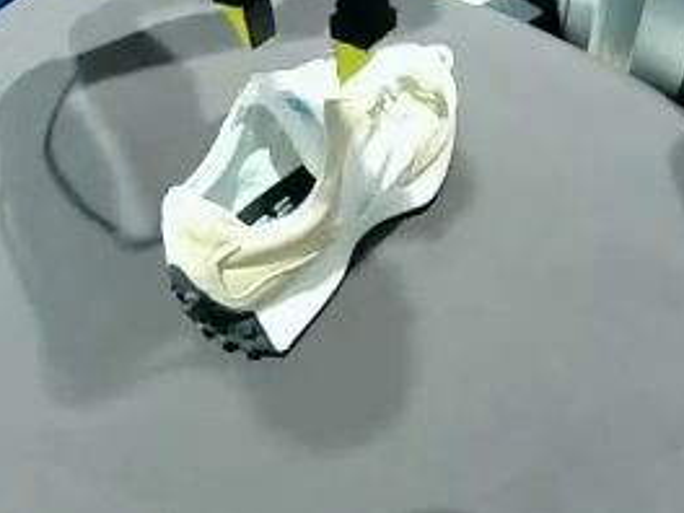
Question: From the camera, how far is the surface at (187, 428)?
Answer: Somewhere near 12.6 inches.

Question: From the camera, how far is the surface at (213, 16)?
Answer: Somewhere near 24.4 inches.

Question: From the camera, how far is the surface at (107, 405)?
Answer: Somewhere near 13.2 inches.

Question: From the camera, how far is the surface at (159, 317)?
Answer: Somewhere near 14.6 inches.

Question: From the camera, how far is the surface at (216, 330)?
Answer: Somewhere near 13.7 inches.

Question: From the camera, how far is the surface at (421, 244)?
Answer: Somewhere near 15.2 inches.

